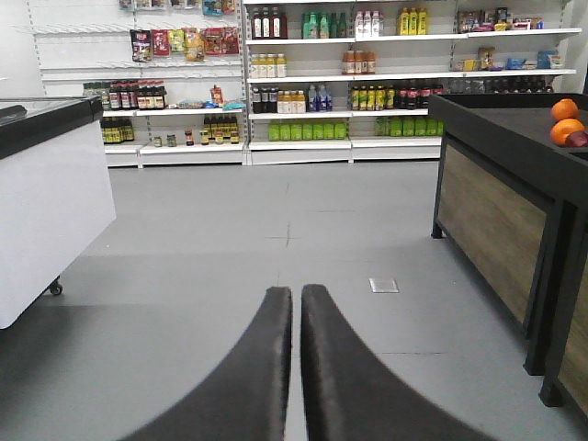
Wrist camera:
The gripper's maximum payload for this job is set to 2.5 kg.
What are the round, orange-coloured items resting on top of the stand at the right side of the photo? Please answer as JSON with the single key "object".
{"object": "fruit"}
Need the camera-distance difference: the point at column 23, row 43 minus the dark wood-panelled stand @ column 496, row 212. Use a full sentence.
Taking the dark wood-panelled stand @ column 496, row 212 as the reference, the point at column 23, row 43 is farther away by 221 centimetres.
Estimate how far from the lens the point at column 191, row 62 is. Use a full sentence.
Relative to the camera, the point at column 191, row 62 sits at a depth of 404 centimetres.
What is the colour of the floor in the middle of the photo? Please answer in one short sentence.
The floor is grey.
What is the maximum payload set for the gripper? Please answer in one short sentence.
The maximum payload is set to 2.5 kg.
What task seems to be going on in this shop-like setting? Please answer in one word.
Shopping
